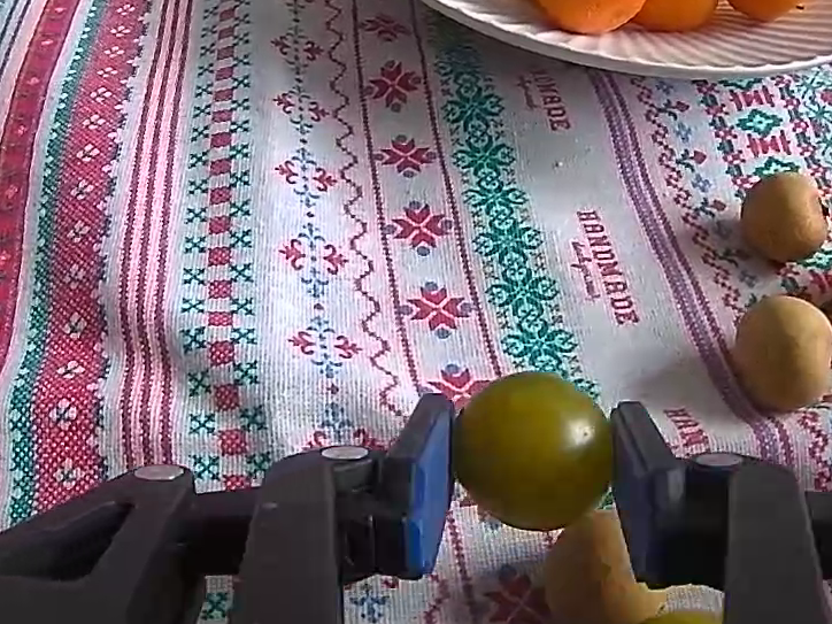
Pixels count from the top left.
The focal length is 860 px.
left or right: which way must the brown fruit at (783,209) shift to be centred horizontally in the frame?
(A) left
(B) right
Answer:
A
quick one: does the striped patterned cloth at (16,199) move right or left to get to the green round fruit at (533,448)?
(A) left
(B) right
Answer:
B
The striped patterned cloth at (16,199) stays where it is. Does the green round fruit at (533,448) need to move up or down in the image to get there?
(A) down
(B) up
Answer:
B
Suppose the green round fruit at (533,448) doesn't move. Would the striped patterned cloth at (16,199) have to travel farther from the camera or closer to the camera to reach it?
(A) farther
(B) closer
Answer:
B
The brown fruit at (783,209) is fixed in place. Closer to the camera or farther from it: which way does the green round fruit at (533,448) have to go to reach it?
(A) farther
(B) closer
Answer:
A
Does the brown fruit at (783,209) exceed the width that fits between gripper fingers opened to 2.3 inches?
(A) No
(B) Yes
Answer:
A
Is the green round fruit at (533,448) narrow enough to fit between gripper fingers opened all the way to 1.9 inches?
(A) Yes
(B) No
Answer:
A
